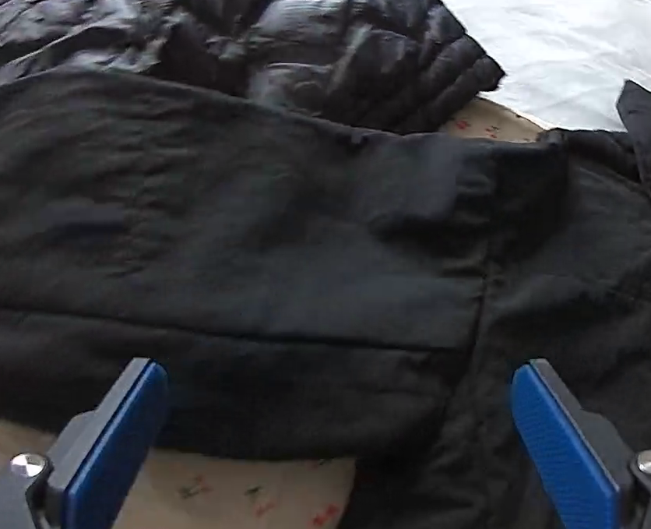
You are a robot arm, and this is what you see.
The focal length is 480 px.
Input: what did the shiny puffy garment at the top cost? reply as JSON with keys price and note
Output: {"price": null, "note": "can't tell the price from a photo"}
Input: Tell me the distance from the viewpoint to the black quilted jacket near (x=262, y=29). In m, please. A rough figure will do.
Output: ~0.32 metres.
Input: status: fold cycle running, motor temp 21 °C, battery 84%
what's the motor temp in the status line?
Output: The motor temp is 21 °C.
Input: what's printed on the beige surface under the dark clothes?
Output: It has a scattered print of small, mostly red, flower-like marks.
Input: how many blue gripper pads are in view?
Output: Two blue pads
